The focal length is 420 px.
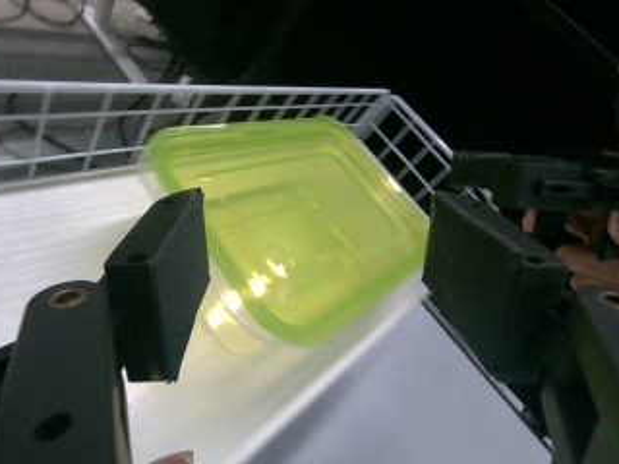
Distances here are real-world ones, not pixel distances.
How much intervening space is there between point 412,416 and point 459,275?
460mm

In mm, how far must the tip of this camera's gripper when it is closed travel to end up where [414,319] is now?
547

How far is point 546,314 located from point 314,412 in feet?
1.279

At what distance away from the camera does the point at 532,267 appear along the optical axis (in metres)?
0.081

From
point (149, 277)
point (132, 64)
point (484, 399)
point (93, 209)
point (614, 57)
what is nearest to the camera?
point (149, 277)

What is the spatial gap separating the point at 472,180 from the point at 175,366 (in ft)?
0.798

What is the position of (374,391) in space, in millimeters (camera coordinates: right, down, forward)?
(75, 187, 494)

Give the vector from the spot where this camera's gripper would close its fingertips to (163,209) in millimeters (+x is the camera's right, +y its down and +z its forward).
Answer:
(-37, -7, -19)

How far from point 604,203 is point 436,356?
0.429 metres

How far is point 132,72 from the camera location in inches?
64.83

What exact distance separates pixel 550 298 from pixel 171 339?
73 millimetres

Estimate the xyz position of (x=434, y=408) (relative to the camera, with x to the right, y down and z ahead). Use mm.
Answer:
(156, 222, 531)

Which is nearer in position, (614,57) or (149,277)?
(149,277)

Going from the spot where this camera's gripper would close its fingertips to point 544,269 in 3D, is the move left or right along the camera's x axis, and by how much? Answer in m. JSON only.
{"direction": "right", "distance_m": 0.039}

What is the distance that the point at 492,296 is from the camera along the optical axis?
0.090 m

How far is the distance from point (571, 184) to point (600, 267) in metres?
0.074

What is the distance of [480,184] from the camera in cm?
27.8

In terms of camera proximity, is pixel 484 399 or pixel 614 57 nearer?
pixel 484 399

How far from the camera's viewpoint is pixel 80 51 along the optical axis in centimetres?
160.5

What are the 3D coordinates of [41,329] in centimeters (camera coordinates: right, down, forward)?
(-4.0, 1.5, 6.0)

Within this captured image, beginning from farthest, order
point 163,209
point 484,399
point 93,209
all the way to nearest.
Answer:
point 484,399
point 93,209
point 163,209

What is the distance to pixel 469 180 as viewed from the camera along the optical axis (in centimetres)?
27.6

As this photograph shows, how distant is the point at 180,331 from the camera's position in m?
0.085

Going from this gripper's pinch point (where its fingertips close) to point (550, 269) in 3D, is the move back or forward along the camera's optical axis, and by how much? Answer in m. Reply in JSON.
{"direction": "back", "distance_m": 0.031}

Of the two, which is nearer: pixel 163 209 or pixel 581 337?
pixel 581 337

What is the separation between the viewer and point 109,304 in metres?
0.069

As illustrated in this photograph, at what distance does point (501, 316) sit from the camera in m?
0.087
